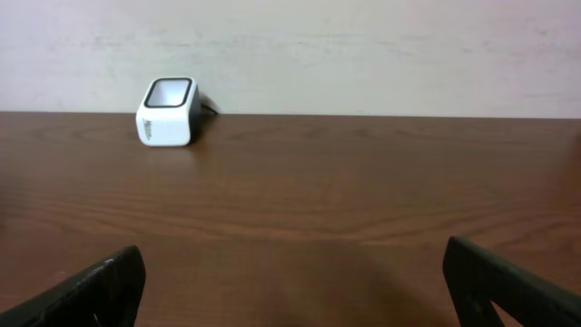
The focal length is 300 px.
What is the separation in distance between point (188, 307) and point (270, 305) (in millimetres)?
71

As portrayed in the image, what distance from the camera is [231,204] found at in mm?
369

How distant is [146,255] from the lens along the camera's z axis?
30.2cm

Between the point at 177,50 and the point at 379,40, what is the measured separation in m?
0.375

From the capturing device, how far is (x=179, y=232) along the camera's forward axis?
0.330m

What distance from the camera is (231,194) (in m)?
0.387

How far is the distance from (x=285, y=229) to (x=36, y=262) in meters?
0.257

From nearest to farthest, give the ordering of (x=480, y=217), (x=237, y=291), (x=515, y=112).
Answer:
(x=237, y=291)
(x=480, y=217)
(x=515, y=112)

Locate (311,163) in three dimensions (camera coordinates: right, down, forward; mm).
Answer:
(37, 1, 450)

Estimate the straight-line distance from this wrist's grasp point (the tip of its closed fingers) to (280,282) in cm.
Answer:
19.6

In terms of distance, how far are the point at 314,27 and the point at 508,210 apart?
1.325 feet

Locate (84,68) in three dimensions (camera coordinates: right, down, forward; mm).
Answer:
(-410, -189, 589)

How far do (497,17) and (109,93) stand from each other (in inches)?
29.23

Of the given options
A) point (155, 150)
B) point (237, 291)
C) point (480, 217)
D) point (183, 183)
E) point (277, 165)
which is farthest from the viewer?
point (155, 150)

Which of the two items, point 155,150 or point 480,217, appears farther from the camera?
point 155,150

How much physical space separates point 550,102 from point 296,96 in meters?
0.482

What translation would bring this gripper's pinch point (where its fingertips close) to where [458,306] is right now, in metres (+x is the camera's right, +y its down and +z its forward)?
(0.051, 0.008, -0.008)

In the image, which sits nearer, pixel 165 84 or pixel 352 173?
pixel 352 173

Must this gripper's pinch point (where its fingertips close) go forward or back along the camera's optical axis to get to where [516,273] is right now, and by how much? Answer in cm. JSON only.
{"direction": "back", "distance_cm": 2.6}

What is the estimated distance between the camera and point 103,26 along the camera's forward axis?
54.5 centimetres

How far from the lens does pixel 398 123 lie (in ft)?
1.863

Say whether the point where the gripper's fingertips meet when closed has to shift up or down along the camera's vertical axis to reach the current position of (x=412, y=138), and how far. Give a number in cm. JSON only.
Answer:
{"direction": "up", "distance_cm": 7.6}

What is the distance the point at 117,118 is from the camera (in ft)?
1.981

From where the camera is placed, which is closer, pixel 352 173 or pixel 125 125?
pixel 352 173

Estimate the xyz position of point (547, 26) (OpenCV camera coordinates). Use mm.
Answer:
(436, -227, 490)

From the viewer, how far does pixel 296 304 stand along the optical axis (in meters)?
0.255

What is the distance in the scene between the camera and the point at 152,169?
0.441 metres
